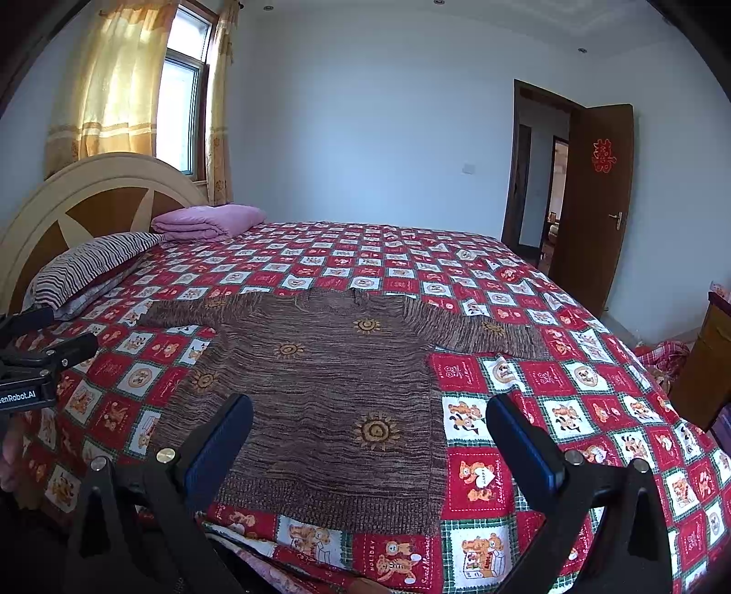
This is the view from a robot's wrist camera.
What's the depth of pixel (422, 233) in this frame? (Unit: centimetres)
143 centimeters
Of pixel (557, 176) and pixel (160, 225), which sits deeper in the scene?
pixel (557, 176)
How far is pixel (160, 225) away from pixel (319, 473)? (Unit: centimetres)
148 centimeters
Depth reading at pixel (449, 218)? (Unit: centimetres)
229 centimeters
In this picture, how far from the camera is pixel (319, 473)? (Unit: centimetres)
27 centimeters
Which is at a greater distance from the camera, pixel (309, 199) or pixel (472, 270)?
pixel (309, 199)
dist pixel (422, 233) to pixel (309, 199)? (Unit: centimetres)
124 centimeters
